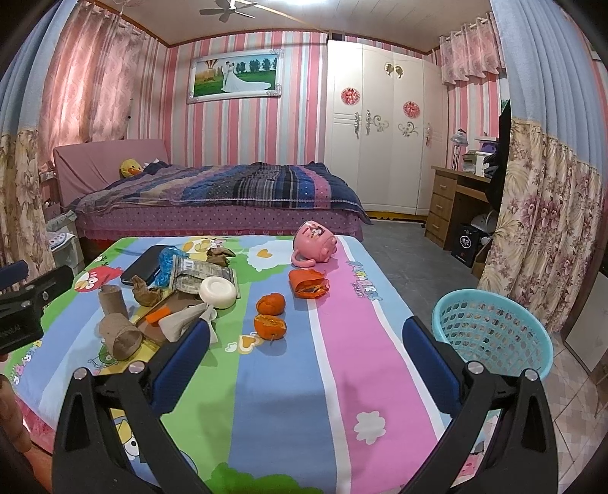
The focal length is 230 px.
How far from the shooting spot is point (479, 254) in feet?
4.765

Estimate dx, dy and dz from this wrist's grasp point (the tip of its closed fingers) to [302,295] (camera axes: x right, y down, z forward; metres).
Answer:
(-0.005, 0.038, 0.242)

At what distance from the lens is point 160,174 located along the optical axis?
85.29 inches

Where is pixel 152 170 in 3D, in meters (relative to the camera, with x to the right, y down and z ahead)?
(-1.759, -0.918, 2.182)

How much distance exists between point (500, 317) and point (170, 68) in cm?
415.9

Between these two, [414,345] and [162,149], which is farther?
[162,149]

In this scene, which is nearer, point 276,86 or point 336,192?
point 336,192

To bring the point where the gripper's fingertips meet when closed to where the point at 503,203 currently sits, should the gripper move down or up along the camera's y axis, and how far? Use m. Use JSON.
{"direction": "up", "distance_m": 0.196}

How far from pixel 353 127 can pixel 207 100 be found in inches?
80.06

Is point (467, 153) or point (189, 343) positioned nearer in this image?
point (189, 343)

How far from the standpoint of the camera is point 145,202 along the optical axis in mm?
1155

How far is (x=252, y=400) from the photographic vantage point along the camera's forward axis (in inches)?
8.06

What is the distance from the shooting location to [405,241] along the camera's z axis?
6.775 ft

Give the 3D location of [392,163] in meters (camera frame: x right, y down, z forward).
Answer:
(1.014, -0.997, 2.465)

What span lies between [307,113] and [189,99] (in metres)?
1.709

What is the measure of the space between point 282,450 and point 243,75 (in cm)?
351.2

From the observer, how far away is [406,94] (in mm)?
2133

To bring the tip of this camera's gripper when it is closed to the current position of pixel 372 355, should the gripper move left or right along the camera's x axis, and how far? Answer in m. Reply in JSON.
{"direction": "right", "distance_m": 0.084}

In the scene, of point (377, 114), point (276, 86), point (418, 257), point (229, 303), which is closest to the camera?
point (229, 303)

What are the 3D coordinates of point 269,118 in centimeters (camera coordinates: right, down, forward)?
(-46.7, -173.7, 275.0)

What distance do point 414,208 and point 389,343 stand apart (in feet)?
9.120

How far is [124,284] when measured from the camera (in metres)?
0.365

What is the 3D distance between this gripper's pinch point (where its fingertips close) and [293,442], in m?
0.148

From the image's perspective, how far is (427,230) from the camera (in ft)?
7.216

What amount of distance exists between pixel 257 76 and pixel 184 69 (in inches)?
45.16

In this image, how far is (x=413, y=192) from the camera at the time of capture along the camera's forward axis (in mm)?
2604

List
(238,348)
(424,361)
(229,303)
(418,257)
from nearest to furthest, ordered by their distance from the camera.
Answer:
(424,361) < (238,348) < (229,303) < (418,257)
